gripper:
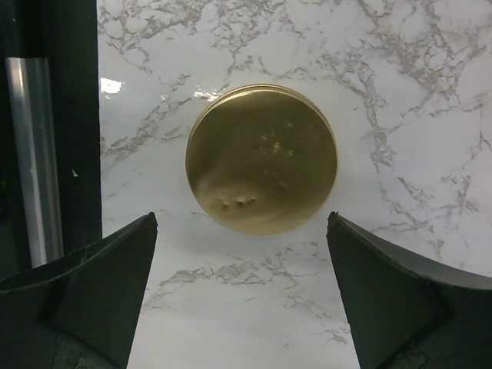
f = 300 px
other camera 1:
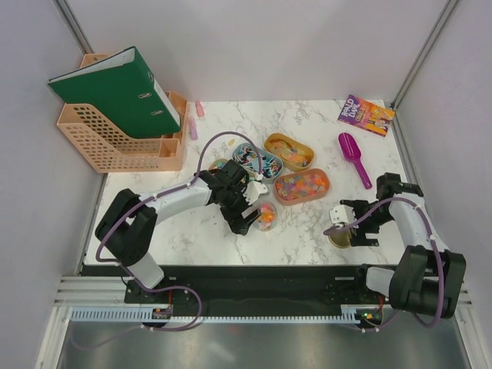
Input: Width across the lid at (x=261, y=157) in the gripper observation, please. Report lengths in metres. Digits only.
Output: 0.081
